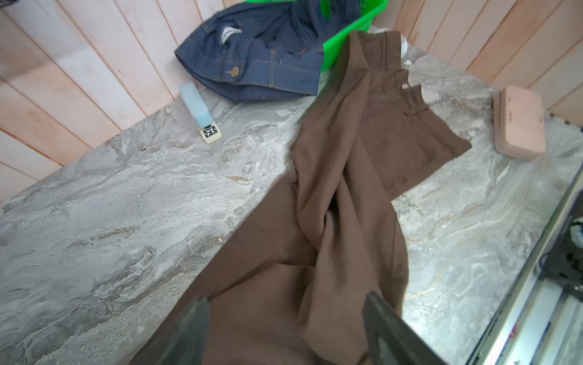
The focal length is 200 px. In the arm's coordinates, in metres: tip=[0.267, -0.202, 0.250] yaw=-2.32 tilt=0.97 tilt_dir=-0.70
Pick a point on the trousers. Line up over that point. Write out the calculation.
Trousers: pixel (308, 318)
Going straight down, the gripper lands at: (293, 308)
Gap right in the picture ≈ 0.019 m
Gap up in the picture ≈ -0.011 m
Picture right, in the arm's axes = (cos(yaw), sin(yaw)) = (cos(-2.32), sin(-2.32)) = (-0.681, -0.732)
Picture up, in the arm's axes = (-sin(yaw), cos(yaw)) = (0.732, -0.681)
Move = gap right × picture right + gap up × picture up = 0.019 × (-0.681, -0.732) + (-0.011) × (0.732, -0.681) = (-0.021, -0.006) m
Target = tip + move = (0.267, -0.202) + (-0.021, -0.006) = (0.246, -0.208) m
Length of the move = √((-0.021)² + (-0.006)²) = 0.022 m
Lined up before moving (within 0.02 m)? 0.022 ≥ 0.02, so no
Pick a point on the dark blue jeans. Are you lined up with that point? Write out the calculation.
Dark blue jeans: pixel (266, 64)
Going straight down, the gripper lands at: (293, 308)
Gap right in the picture ≈ -0.040 m
Gap up in the picture ≈ 0.373 m
Picture right, in the arm's axes = (cos(yaw), sin(yaw)) = (cos(-2.32), sin(-2.32)) = (-0.681, -0.732)
Picture up, in the arm's axes = (-sin(yaw), cos(yaw)) = (0.732, -0.681)
Move = gap right × picture right + gap up × picture up = -0.040 × (-0.681, -0.732) + 0.373 × (0.732, -0.681) = (0.300, -0.225) m
Target = tip + move = (0.267, -0.202) + (0.300, -0.225) = (0.567, -0.427) m
Length of the move = √(0.300² + (-0.225)²) = 0.375 m
Lined up (within 0.02 m)? 0.375 ≥ 0.02, so no
